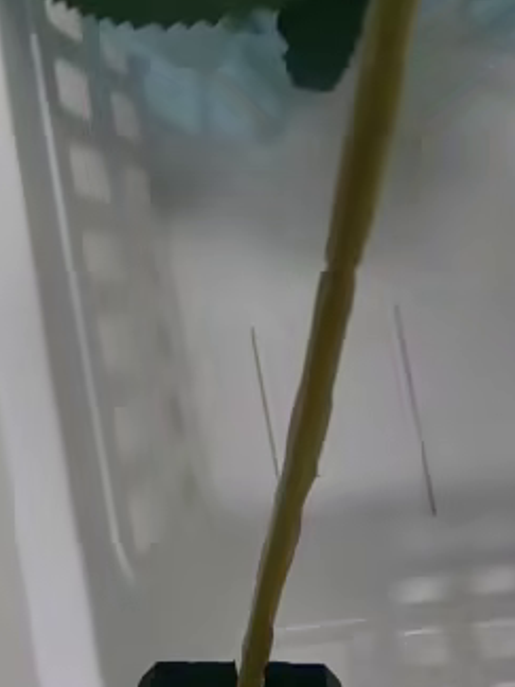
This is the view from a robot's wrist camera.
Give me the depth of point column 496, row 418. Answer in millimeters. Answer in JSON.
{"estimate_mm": 290}
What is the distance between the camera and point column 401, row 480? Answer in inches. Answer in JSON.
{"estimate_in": 11.6}
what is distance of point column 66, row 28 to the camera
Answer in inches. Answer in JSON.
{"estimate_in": 9.7}
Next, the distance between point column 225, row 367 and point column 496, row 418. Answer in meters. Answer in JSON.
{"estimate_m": 0.096}
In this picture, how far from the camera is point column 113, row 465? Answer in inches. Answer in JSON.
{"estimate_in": 9.1}
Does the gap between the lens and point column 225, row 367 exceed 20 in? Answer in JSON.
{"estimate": false}
